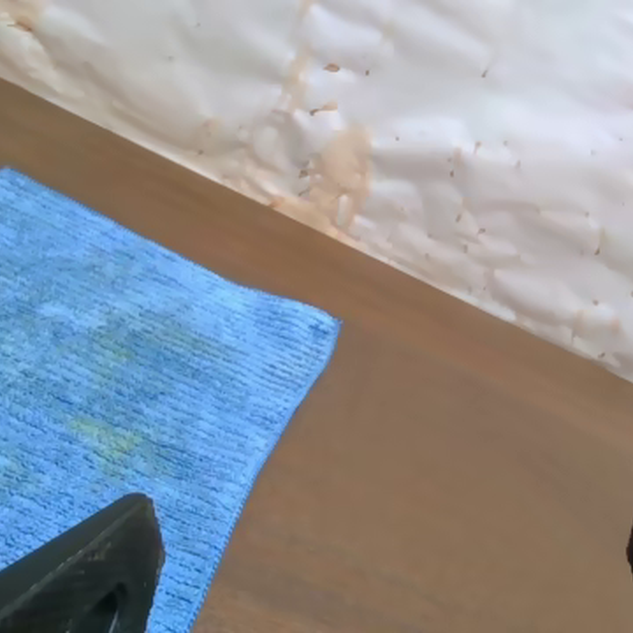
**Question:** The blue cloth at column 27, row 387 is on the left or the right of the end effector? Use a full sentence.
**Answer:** Aligning the TCP with the blue cloth at column 27, row 387 requires a shift to the left.

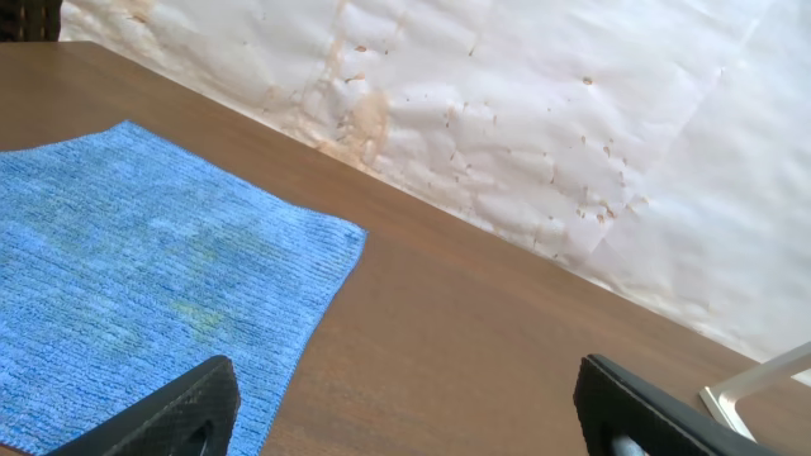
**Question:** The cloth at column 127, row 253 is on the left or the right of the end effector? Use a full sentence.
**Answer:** Aligning the TCP with the cloth at column 127, row 253 requires a shift to the left.

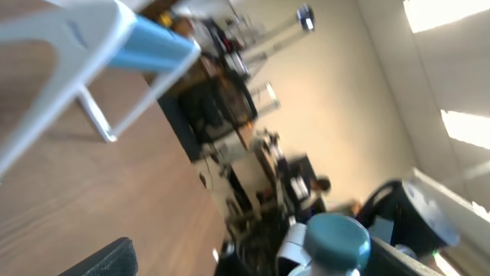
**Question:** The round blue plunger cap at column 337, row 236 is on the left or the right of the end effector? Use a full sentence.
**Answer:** Aligning the TCP with the round blue plunger cap at column 337, row 236 requires a shift to the right.

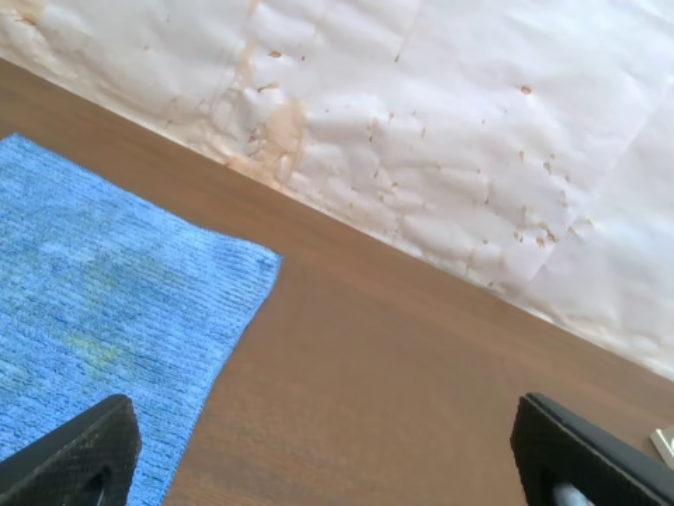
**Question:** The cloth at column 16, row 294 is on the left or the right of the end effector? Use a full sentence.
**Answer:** Aligning the TCP with the cloth at column 16, row 294 requires a shift to the left.

